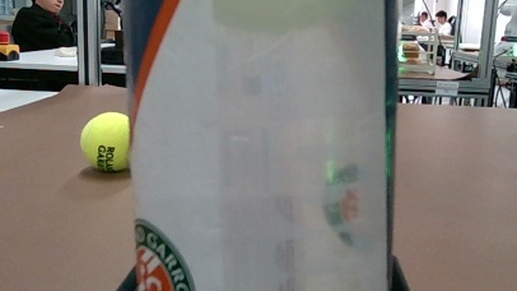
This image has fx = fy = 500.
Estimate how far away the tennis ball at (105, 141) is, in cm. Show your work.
Physical size: about 6.6 cm
Endpoints: (105, 112), (105, 171)
Apparent size = 171 - 112 = 59 px
Depth = focal length * physical size / apparent size = 500 * 6.6 / 59 = 55.9 cm
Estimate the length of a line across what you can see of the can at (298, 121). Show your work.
Physical size: about 5.9 cm
Endpoints: (131, 121), (394, 121)
Apparent size = 394 - 131 = 263 px
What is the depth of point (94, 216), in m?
0.446
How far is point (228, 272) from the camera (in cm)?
10.5
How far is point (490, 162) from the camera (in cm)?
68.5
